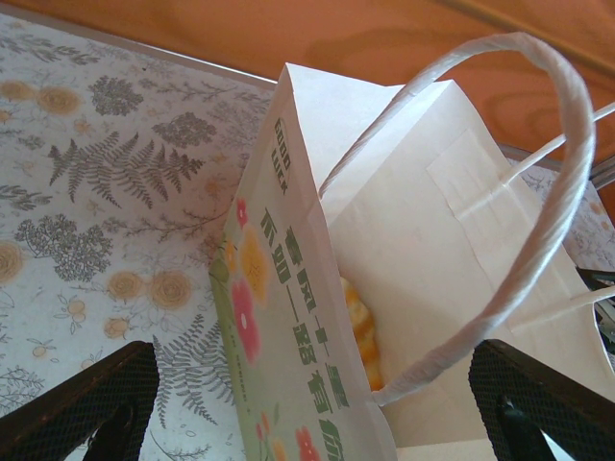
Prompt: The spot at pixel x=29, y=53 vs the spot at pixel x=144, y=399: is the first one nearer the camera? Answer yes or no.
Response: No.

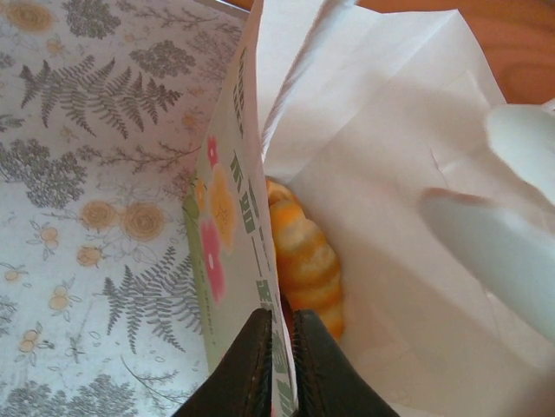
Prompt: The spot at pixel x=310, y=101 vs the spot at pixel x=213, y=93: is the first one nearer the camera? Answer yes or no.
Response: Yes.

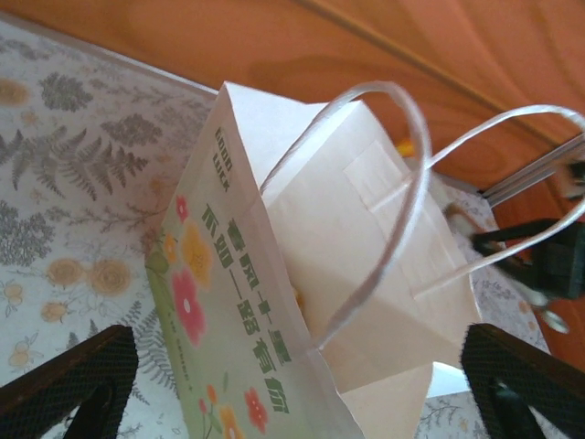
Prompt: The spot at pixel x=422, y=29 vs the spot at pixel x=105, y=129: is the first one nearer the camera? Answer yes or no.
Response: No.

